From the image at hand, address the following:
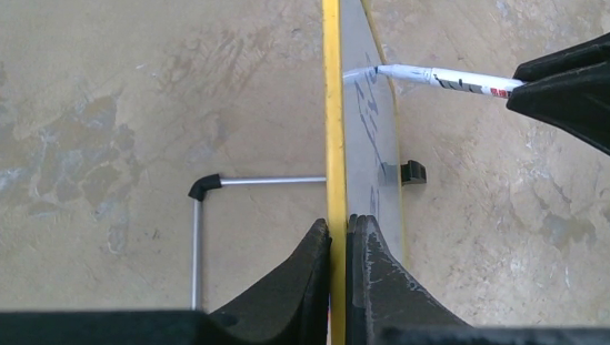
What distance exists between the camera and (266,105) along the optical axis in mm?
375

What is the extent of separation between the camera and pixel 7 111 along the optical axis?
0.373 metres

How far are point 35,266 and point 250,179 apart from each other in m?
0.153

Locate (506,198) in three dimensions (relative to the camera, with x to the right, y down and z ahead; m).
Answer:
(0.160, 0.021, 0.362)

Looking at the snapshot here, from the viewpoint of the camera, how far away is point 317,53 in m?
0.383

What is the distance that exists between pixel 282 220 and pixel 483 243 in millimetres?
154

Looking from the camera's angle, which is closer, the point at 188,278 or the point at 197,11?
the point at 188,278

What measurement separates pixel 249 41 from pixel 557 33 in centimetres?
26.6

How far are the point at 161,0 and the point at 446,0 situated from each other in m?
0.234

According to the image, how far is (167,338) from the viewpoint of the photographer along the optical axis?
0.115 feet

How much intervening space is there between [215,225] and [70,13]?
0.199m

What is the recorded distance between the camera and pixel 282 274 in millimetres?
96

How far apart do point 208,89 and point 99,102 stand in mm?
78

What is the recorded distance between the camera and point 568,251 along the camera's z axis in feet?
1.165

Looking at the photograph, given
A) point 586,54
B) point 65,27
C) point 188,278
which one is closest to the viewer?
point 586,54

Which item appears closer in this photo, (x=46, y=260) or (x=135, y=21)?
(x=46, y=260)

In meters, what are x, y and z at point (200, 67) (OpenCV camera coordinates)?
(-0.079, -0.082, 0.380)

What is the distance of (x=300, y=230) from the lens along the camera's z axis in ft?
1.174

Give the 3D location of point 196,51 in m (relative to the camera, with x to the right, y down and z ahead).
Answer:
(-0.083, -0.095, 0.382)

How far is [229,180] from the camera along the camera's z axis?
36.1cm

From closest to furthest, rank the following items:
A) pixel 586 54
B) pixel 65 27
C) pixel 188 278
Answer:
pixel 586 54 → pixel 188 278 → pixel 65 27

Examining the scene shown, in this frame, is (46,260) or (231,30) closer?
(46,260)

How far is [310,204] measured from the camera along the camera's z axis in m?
0.361
